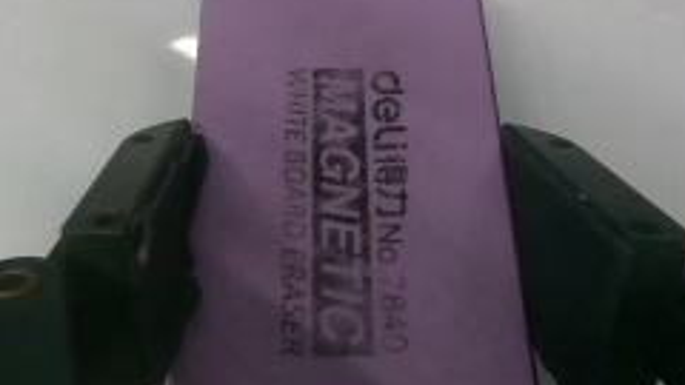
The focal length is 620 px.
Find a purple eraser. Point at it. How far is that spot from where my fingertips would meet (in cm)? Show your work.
Where the fingertips would meet: at (330, 175), depth: about 11.2 cm
Purple eraser: at (355, 377), depth: about 7.6 cm
Ahead = object depth - fingertip depth = 7.6 - 11.2 = -3.6 cm
Right of the fingertips: about 0.0 cm
Down from the fingertips: about 2.3 cm
Straight-line distance = sqrt(ahead^2 + right^2 + down^2) = sqrt((-3.6)^2 + 0.0^2 + 2.3^2) = 4.3 cm
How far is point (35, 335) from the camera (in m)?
0.057
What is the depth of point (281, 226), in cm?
8.4
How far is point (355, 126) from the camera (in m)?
0.088
